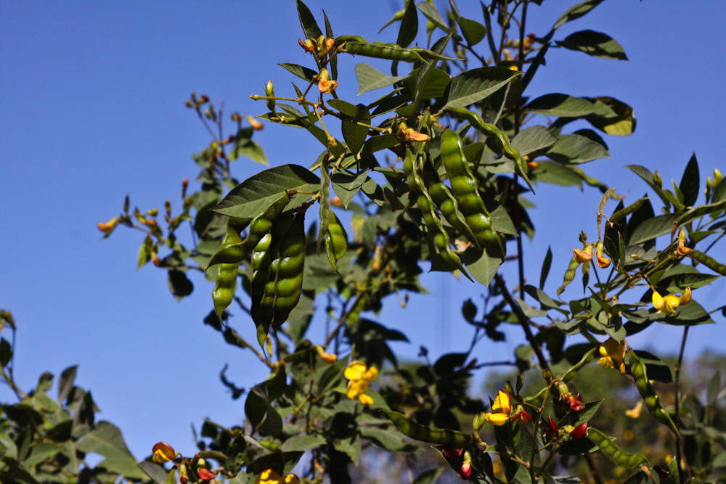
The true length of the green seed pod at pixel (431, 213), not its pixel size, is 7.1 cm.
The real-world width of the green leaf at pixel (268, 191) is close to 2.3 cm.
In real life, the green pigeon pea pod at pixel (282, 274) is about 6.8 cm long.
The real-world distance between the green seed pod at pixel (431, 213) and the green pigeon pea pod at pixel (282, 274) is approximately 7.9 cm.
